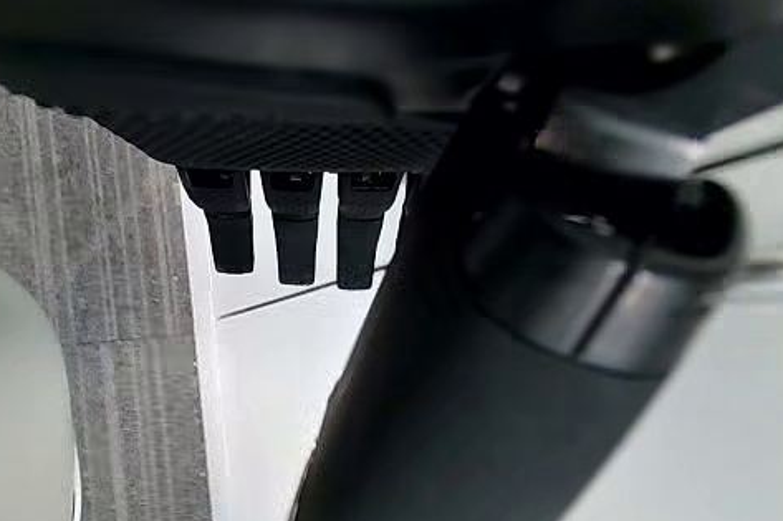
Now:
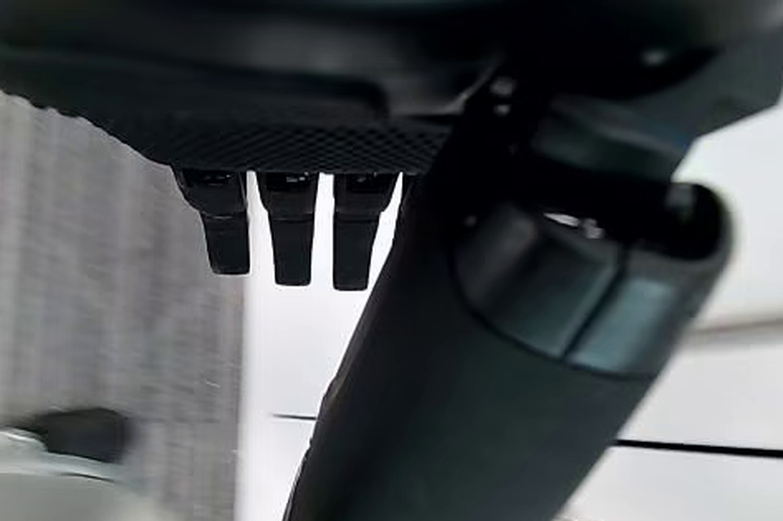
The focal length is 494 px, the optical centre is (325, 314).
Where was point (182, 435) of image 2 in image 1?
[130, 354]
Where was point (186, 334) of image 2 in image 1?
[118, 252]
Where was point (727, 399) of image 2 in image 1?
hidden
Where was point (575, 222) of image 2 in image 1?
on the gripper
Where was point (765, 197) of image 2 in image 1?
out of view
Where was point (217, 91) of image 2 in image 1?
on the gripper
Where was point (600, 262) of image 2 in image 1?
on the gripper
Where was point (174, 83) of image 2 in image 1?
on the gripper
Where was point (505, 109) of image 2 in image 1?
on the gripper
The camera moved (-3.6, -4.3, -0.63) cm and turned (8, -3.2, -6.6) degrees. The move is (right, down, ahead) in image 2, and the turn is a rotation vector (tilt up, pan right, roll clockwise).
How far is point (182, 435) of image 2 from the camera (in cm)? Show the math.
Same point in image 1: (130, 354)
Lens distortion: small
With the camera's turn undone = (130, 354) rotated by (-8, 3.2, 6.6) degrees = (151, 402)
Shift in y = 402 − 435 = -33 px
Pixels from centre = 402 − 314 = 88 px
Depth = (focal length × move down − pixels from centre × move ahead) / shift = (494 × (-4.3) − 88 × (-0.63)) / (-33) = (-2124.2 − (-55.44)) / (-33) = -2068.76 / (-33) = 62.7 cm
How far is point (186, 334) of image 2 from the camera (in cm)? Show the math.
Same point in image 1: (118, 252)
Lens distortion: small
With the camera's turn undone = (118, 252) rotated by (-8, 3.2, 6.6) degrees = (156, 301)
Shift in y = 301 − 334 = -33 px
Pixels from centre = 301 − 314 = -13 px
Depth = (focal length × move down − pixels from centre × move ahead) / shift = (494 × (-4.3) − (-13) × (-0.63)) / (-33) = (-2124.2 − 8.19) / (-33) = -2132.39 / (-33) = 64.6 cm
